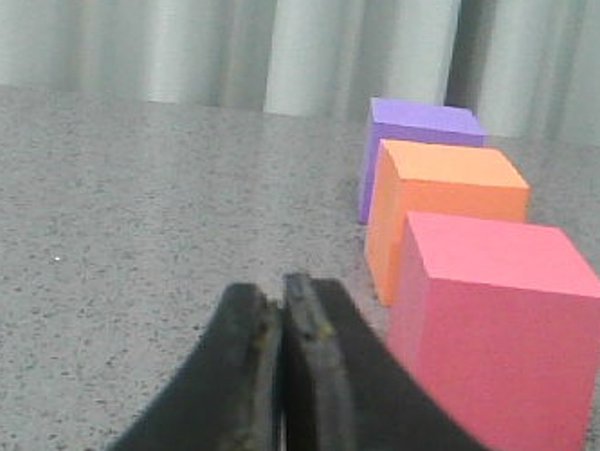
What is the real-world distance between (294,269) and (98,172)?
164mm

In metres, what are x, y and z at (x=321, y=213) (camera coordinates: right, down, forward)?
(0.012, -0.007, 0.506)

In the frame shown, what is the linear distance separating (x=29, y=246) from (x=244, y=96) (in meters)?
0.34

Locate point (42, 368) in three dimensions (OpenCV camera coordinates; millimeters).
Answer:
(-92, 51, 322)

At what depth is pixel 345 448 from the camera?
7.9cm

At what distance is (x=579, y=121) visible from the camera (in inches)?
30.08

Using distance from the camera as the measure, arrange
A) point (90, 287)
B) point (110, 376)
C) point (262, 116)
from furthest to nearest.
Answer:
point (262, 116), point (90, 287), point (110, 376)

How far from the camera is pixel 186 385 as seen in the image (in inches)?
3.63

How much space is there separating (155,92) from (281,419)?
0.61 metres

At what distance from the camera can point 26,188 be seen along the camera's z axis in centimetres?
48.7

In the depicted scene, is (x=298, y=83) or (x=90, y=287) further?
(x=298, y=83)

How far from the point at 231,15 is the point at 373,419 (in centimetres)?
65.4

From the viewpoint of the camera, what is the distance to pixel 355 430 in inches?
3.16

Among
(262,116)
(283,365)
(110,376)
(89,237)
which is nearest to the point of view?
(283,365)

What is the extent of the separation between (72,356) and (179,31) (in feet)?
1.32

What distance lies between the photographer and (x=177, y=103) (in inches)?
27.67

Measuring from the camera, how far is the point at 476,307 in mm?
291

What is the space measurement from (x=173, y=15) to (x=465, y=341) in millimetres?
455

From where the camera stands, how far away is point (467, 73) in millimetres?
735

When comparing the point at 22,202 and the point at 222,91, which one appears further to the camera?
the point at 222,91

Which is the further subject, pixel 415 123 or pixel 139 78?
pixel 139 78

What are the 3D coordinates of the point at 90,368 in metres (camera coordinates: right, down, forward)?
(-0.076, 0.051, 0.326)

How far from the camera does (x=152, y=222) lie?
461 mm
